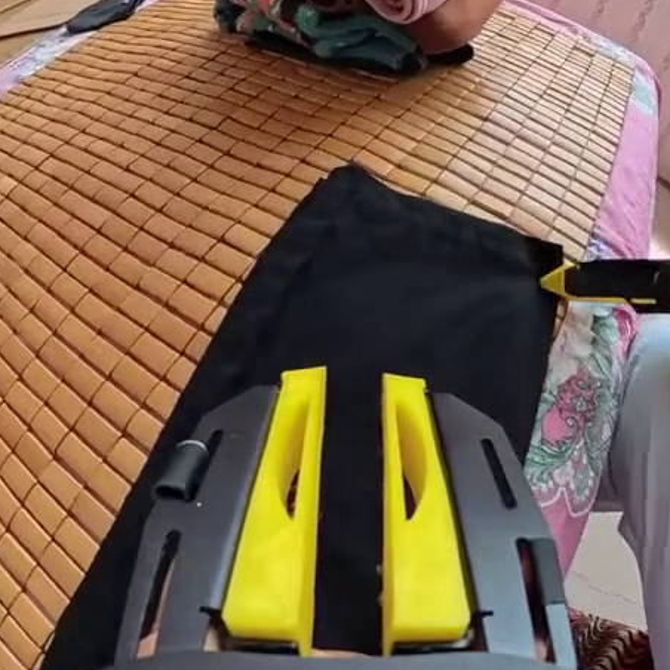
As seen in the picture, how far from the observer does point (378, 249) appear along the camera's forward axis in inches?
14.15

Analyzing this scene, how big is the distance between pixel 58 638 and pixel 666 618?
1.561 ft

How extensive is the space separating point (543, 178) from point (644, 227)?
0.150 m

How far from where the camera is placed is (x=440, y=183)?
40.5cm

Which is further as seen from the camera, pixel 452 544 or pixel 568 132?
pixel 568 132

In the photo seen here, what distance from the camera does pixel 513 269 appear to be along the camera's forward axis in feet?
1.138

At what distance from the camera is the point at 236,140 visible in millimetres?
434

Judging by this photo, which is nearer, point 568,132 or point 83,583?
point 83,583

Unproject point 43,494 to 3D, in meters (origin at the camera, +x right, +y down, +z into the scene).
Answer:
(-0.231, 0.119, 0.267)

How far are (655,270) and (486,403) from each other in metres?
0.164

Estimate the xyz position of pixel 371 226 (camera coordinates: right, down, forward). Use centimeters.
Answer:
(3.2, -9.8, 37.1)

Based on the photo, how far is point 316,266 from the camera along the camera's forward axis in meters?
0.351

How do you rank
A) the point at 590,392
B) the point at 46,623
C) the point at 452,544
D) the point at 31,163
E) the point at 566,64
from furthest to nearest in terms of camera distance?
the point at 566,64, the point at 31,163, the point at 590,392, the point at 46,623, the point at 452,544

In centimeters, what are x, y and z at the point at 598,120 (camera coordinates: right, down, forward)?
(37.3, -31.8, 49.0)

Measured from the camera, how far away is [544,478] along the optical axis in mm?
283

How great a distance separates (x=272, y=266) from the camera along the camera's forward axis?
1.149 ft

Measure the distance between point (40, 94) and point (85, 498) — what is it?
2.031 feet

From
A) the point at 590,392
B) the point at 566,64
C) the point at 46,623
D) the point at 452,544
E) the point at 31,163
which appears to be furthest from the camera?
the point at 566,64

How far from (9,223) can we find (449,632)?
539mm

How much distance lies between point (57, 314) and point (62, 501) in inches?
6.64

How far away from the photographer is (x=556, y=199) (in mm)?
408

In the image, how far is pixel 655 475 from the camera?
0.283 metres

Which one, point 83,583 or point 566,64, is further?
point 566,64
